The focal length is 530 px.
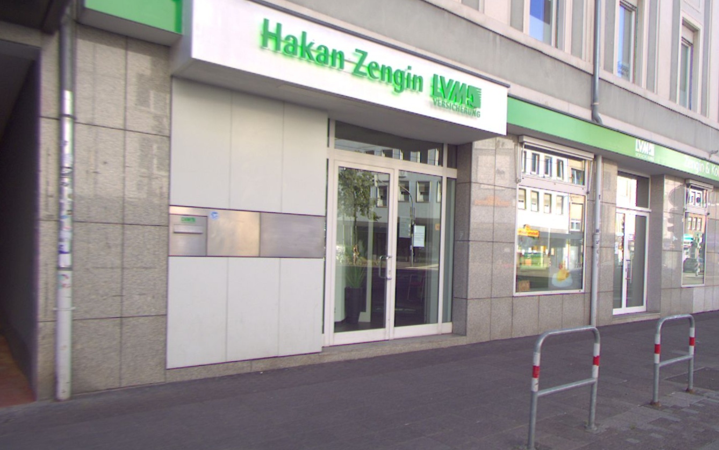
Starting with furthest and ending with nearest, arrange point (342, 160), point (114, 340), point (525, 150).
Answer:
1. point (525, 150)
2. point (342, 160)
3. point (114, 340)

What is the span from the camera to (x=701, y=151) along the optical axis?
12849 millimetres

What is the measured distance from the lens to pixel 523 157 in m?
10.5

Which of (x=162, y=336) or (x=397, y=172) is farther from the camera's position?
(x=397, y=172)

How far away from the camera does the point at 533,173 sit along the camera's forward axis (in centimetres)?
890

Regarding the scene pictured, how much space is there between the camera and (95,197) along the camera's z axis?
207 inches

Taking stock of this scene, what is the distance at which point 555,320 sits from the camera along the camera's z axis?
920 centimetres

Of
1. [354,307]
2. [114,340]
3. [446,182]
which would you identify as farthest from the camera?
[354,307]

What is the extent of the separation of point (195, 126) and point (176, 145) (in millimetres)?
279

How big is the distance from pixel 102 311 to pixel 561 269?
24.2ft

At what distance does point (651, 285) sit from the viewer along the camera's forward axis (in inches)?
467

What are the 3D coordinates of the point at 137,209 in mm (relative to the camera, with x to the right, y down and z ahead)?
(-2136, -134, 5456)

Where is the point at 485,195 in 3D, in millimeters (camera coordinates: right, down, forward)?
(1980, -437, 8215)

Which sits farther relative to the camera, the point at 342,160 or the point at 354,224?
the point at 354,224

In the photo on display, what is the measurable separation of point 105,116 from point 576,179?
26.8 ft

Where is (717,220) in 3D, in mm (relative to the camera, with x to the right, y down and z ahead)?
(9583, -153, 13391)

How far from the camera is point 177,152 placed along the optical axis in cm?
566

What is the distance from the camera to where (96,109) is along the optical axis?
5.28 m

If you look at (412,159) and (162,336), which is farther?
(412,159)

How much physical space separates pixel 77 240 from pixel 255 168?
6.15ft

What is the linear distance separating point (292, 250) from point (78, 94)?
99.4 inches

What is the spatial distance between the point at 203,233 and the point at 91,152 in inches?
48.8

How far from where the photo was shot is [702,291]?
12.8 meters
